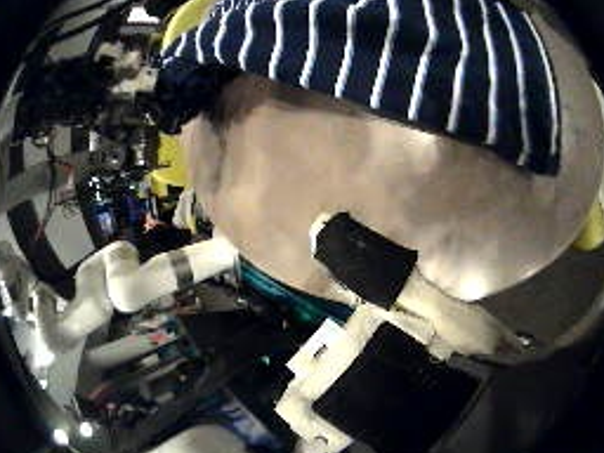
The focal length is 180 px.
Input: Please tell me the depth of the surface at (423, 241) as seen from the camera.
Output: 12.8cm
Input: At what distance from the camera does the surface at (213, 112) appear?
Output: 28.1cm
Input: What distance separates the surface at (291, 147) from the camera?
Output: 18.9cm
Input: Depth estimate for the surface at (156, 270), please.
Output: 32.4cm
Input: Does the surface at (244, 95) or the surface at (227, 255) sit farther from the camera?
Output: The surface at (227, 255)
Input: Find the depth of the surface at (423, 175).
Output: 11.7cm
